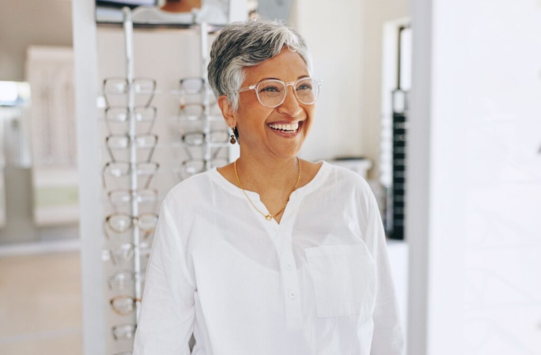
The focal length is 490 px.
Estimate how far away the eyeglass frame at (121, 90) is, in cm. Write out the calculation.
Edge pixels: (102, 91), (155, 91)
Real size ≈ 19.2 cm
Size in pixels = 155 - 102 = 53 px
Depth = focal length × real size / size in pixels = 490 × 19.2 / 53 = 177.5 cm
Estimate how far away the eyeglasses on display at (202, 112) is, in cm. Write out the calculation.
Edge pixels: (177, 112), (220, 112)
Real size ≈ 16.3 cm
Size in pixels = 220 - 177 = 43 px
Depth = focal length × real size / size in pixels = 490 × 16.3 / 43 = 185.7 cm
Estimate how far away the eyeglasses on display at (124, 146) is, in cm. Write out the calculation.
Edge pixels: (104, 144), (157, 142)
Real size ≈ 19.3 cm
Size in pixels = √((157 - 104)² + (144 - 142)²) = 53 px
Depth = focal length × real size / size in pixels = 490 × 19.3 / 53 = 178.4 cm
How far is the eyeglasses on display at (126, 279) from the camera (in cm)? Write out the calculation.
Edge pixels: (107, 282), (143, 276)
Real size ≈ 13.5 cm
Size in pixels = √((143 - 107)² + (282 - 276)²) = 36 px
Depth = focal length × real size / size in pixels = 490 × 13.5 / 36 = 183.8 cm
